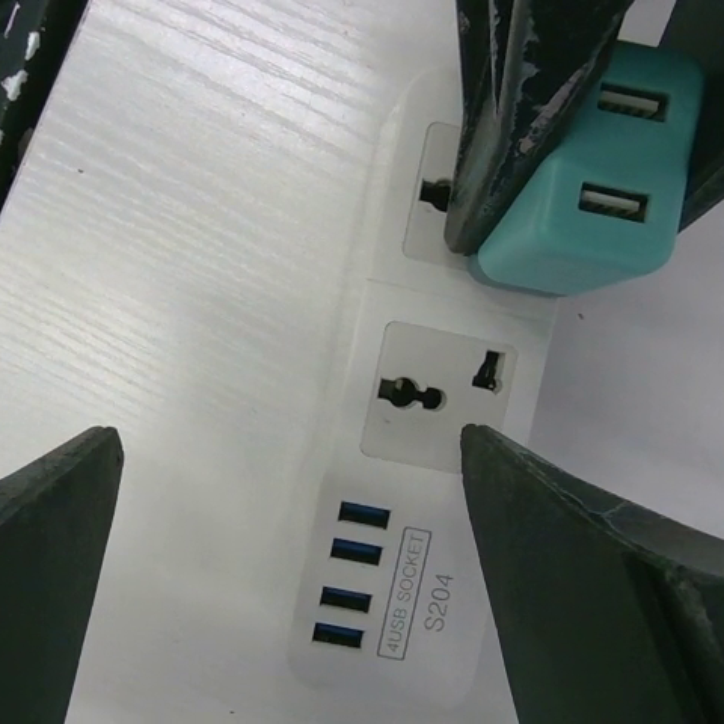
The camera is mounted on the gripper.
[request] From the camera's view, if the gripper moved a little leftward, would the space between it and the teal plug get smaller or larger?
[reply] Larger
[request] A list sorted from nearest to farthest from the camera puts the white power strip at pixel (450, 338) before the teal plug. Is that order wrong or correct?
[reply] Wrong
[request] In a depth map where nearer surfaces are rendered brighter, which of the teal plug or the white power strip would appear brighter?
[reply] The teal plug
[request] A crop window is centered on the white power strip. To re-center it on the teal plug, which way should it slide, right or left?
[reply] Right
